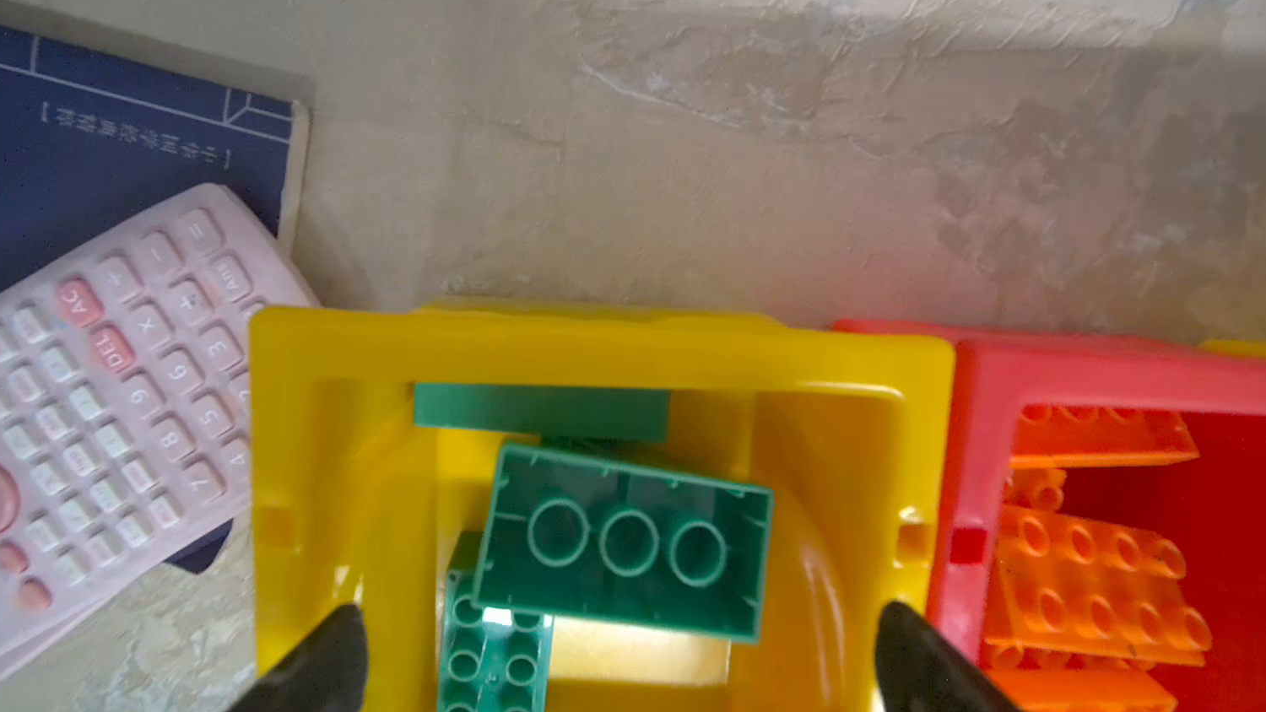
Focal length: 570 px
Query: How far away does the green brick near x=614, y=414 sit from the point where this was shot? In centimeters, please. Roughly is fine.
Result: Approx. 14 cm
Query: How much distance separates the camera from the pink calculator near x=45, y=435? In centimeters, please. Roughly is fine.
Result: Approx. 15 cm
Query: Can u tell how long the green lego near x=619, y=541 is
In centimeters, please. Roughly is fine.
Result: Approx. 7 cm
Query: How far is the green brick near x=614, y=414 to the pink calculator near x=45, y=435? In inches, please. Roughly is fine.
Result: Approx. 6 in
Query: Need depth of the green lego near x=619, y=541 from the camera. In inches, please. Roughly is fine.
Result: Approx. 5 in
